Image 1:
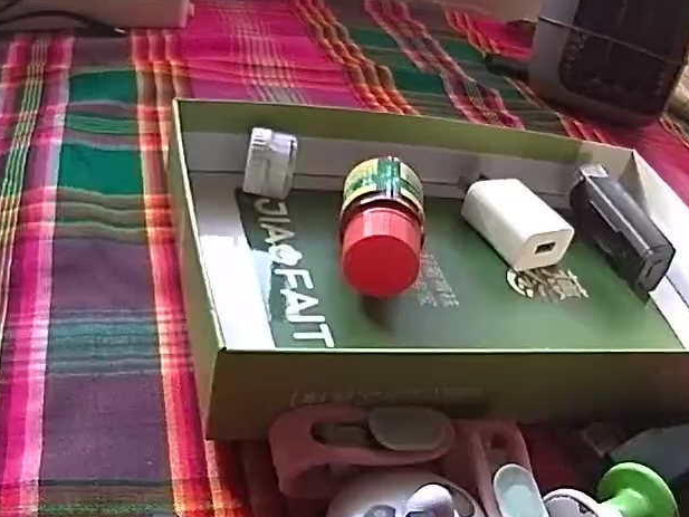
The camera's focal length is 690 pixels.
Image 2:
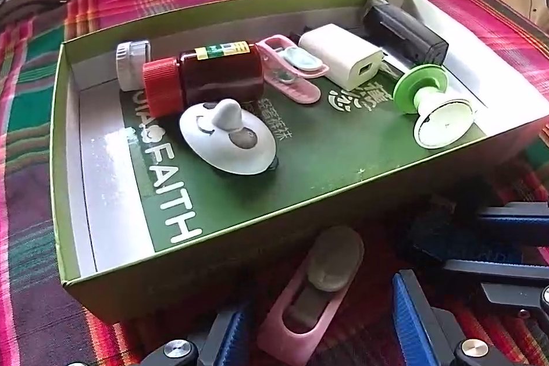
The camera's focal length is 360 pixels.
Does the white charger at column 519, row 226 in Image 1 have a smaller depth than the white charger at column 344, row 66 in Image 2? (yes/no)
No
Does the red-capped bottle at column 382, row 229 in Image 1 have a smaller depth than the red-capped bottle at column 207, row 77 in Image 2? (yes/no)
No
